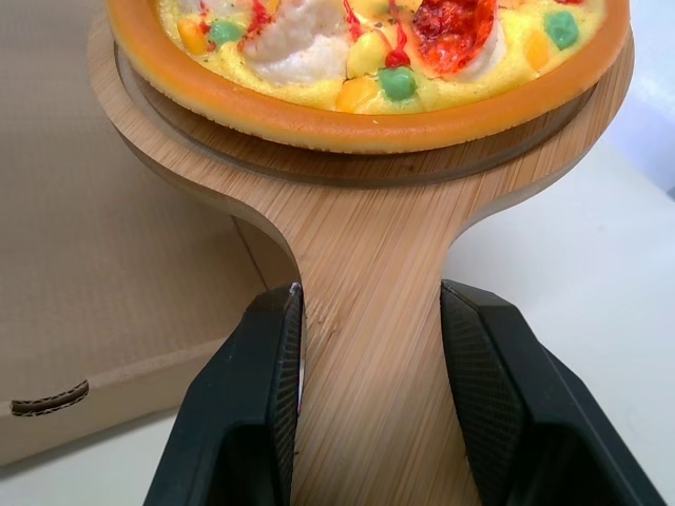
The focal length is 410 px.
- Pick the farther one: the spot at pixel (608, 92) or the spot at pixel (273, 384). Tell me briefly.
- It would be the spot at pixel (608, 92).
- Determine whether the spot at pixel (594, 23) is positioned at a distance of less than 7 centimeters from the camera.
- Nope.
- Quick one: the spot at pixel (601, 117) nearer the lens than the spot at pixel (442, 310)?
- Nope.
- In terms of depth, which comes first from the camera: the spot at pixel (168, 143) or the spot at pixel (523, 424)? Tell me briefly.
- The spot at pixel (523, 424) is closer.
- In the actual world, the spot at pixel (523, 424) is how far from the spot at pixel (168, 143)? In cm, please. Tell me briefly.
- I'd say 11.5 centimeters.
